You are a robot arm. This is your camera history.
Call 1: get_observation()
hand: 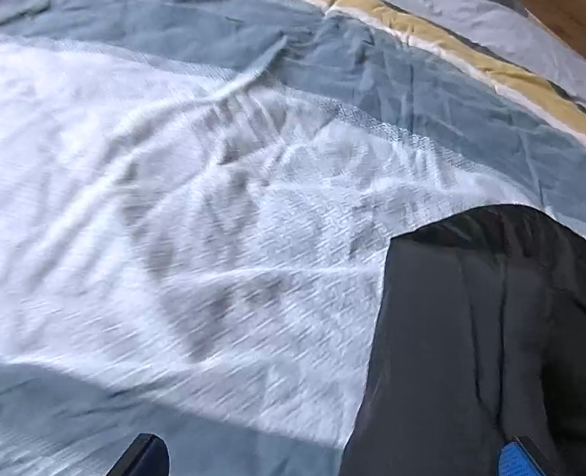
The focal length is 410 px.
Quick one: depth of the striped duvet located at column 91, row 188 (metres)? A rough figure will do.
0.26
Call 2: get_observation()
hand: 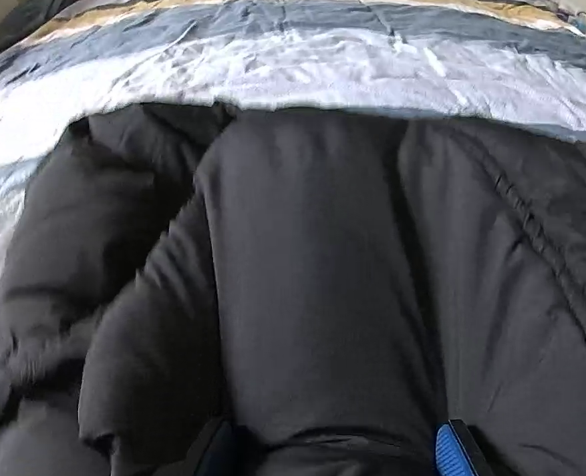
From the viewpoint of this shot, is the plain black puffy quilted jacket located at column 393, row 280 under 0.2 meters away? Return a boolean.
True
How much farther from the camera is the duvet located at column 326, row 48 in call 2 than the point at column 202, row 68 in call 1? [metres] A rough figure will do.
0.18
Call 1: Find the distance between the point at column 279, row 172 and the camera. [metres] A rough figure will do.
0.31
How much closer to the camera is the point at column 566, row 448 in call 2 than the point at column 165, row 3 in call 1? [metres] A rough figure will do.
0.42
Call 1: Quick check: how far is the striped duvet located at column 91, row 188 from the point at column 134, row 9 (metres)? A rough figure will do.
0.37
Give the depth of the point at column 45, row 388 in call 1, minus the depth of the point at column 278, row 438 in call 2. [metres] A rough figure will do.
0.07
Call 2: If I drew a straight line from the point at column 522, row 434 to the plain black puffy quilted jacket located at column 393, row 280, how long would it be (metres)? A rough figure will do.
0.06
